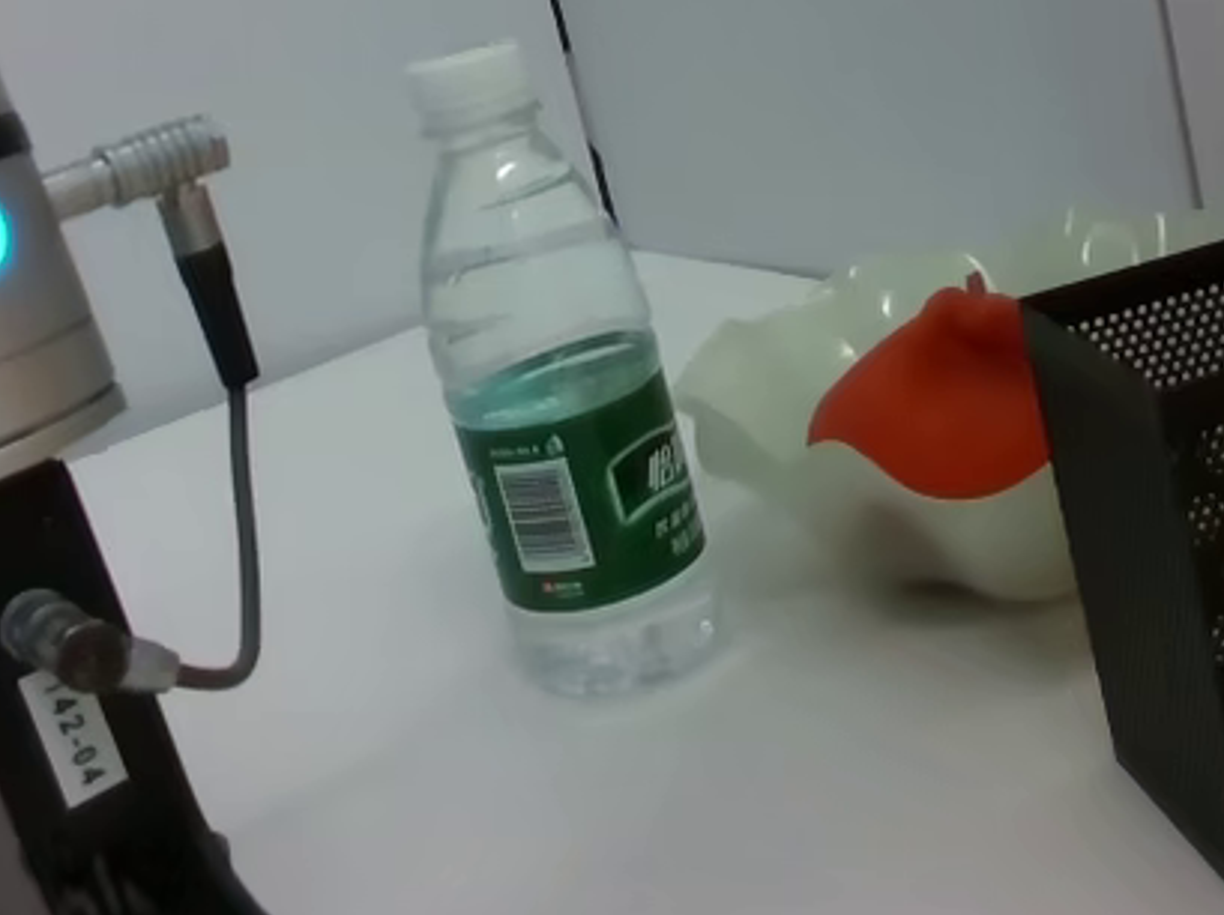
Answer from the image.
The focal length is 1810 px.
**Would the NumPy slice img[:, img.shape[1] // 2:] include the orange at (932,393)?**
yes

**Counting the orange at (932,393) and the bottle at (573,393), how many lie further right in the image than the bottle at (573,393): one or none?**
one

